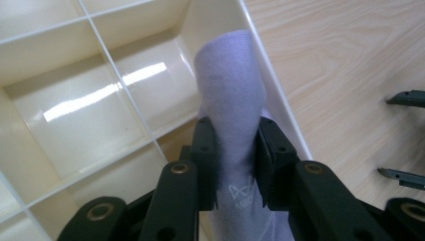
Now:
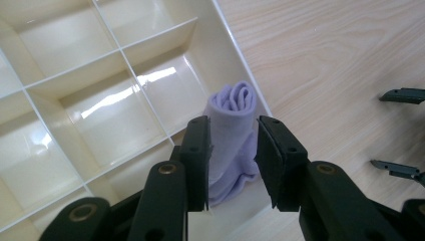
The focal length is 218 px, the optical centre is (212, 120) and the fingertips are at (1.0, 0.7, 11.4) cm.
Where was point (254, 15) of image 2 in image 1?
[256, 0]
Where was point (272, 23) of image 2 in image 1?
[276, 11]
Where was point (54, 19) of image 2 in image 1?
out of view
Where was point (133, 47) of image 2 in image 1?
[107, 18]
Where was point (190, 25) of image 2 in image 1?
[184, 1]
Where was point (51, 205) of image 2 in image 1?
out of view
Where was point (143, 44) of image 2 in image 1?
[120, 15]
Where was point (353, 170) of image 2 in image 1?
[360, 179]
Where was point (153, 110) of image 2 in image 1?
[135, 107]
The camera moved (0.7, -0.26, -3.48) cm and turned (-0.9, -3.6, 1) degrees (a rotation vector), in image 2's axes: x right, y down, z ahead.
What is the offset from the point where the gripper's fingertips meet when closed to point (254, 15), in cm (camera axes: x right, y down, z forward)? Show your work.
Same point in image 1: (256, 0)
Lens distortion: small
Corrected for the turn = (256, 0) rotated by (0.9, 3.6, -1) degrees = (269, -7)
Shift in y = -7 − 15 = -22 px
Pixels from centre = -7 − 120 = -127 px
Depth = (focal length × move down − pixels from centre × move ahead) / shift = (218 × (-0.26) − (-127) × (-3.48)) / (-22) = (-56.68 − 441.96) / (-22) = -498.64 / (-22) = 22.7 cm
Right of the camera = (x − centre x) × depth / focal length = (254 − 212) × 22.7 / 218 = 4.4 cm
Down from the camera = (y − centre y) × depth / focal length = (15 − 120) × 22.7 / 218 = -10.9 cm
From the fingertips = (right, down, depth) − fingertips = (4.4, -10.9, 22.7) − (1.0, 0.7, 11.4) = (3.4, -11.6, 11.3) cm
Would the fingertips close on that exact spot? no
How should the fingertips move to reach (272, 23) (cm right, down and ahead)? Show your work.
Same point in image 1: (276, 11)
Lens distortion: small
Corrected for the turn = (276, 11) rotated by (0.9, 3.6, -1) degrees = (290, 3)
Shift in y = 3 − 23 = -20 px
Pixels from centre = 3 − 120 = -117 px
Depth = (focal length × move down − pixels from centre × move ahead) / shift = (218 × (-0.26) − (-117) × (-3.48)) / (-20) = (-56.68 − 407.16) / (-20) = -463.84 / (-20) = 23.2 cm
Right of the camera = (x − centre x) × depth / focal length = (272 − 212) × 23.2 / 218 = 6.4 cm
Down from the camera = (y − centre y) × depth / focal length = (23 − 120) × 23.2 / 218 = -10.3 cm
From the fingertips = (right, down, depth) − fingertips = (6.4, -10.3, 23.2) − (1.0, 0.7, 11.4) = (5.4, -11.0, 11.8) cm
Would the fingertips close on that exact spot? no
